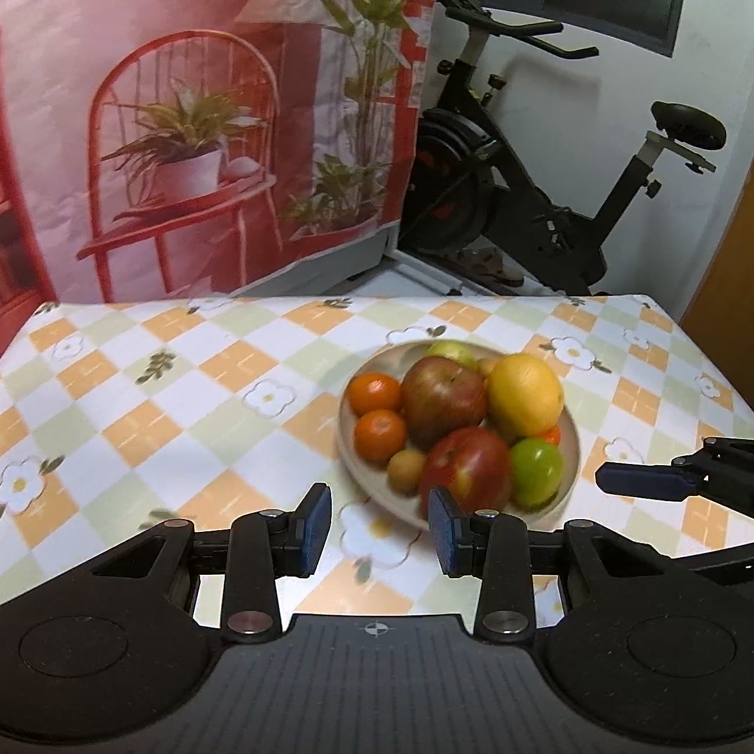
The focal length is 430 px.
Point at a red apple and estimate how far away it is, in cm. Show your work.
Location: (468, 461)
Edge pixels: (423, 469), (510, 469)
Size in pixels = 510 - 423 = 87 px
Actual size: about 5.6 cm
Depth = focal length * actual size / size in pixels = 430 * 5.6 / 87 = 27.7 cm
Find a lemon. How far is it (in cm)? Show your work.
Location: (523, 388)
Edge pixels: (525, 354), (525, 436)
Size in pixels = 436 - 354 = 82 px
Actual size: about 6.0 cm
Depth = focal length * actual size / size in pixels = 430 * 6.0 / 82 = 31.5 cm
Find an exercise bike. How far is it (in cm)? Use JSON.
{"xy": [455, 202], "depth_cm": 126.0}
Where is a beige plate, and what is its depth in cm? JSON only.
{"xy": [394, 362], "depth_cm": 37.7}
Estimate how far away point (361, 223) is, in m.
1.17
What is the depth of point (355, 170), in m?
1.03
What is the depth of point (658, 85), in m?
0.86
